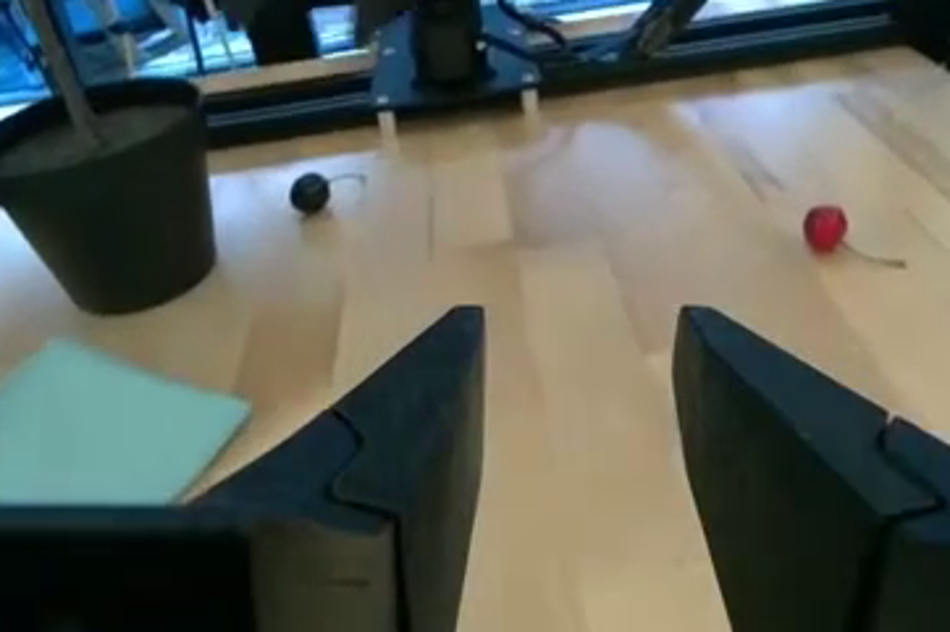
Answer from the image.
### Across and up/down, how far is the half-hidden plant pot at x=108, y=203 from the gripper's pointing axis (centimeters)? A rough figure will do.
Go 21 centimeters left and 9 centimeters down.

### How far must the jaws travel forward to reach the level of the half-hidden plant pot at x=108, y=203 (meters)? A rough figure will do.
0.30 meters in the pointing direction.

